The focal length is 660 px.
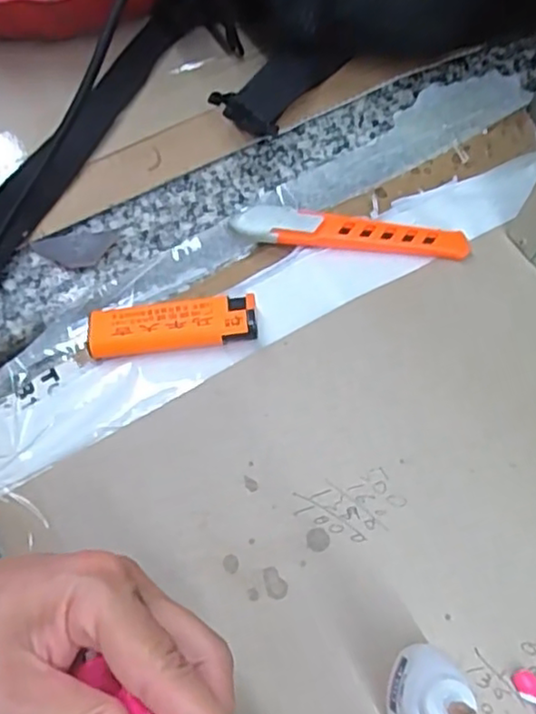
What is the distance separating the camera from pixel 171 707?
183 mm

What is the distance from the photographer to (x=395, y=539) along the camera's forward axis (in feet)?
0.942

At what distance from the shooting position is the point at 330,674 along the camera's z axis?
26.6 centimetres

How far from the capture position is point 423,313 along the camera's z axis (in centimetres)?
32.8

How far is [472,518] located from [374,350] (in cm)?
8.9

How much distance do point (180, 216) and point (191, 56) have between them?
106 millimetres

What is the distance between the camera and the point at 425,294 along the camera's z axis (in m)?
0.333

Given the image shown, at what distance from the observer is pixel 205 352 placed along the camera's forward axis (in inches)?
12.53

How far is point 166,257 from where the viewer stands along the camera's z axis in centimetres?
34.5

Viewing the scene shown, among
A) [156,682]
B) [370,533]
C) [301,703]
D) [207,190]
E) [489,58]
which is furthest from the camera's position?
[489,58]

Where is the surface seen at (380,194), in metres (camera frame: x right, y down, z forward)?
(0.061, -0.088, 0.358)

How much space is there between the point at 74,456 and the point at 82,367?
4.5 cm

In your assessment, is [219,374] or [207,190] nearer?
[219,374]

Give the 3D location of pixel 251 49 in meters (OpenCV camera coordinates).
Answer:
(-0.010, -0.182, 0.395)

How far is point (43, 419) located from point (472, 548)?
0.663ft

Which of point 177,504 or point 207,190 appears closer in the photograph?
point 177,504

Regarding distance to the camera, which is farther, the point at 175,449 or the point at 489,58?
the point at 489,58

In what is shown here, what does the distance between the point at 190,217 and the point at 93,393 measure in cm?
11.0

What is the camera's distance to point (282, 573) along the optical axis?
28.2cm

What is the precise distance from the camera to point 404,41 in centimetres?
37.1

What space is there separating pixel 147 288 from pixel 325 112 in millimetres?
148

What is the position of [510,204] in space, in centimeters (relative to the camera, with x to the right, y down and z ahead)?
(13.1, -8.2, 35.9)

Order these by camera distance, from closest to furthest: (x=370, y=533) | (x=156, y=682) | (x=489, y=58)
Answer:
(x=156, y=682) → (x=370, y=533) → (x=489, y=58)
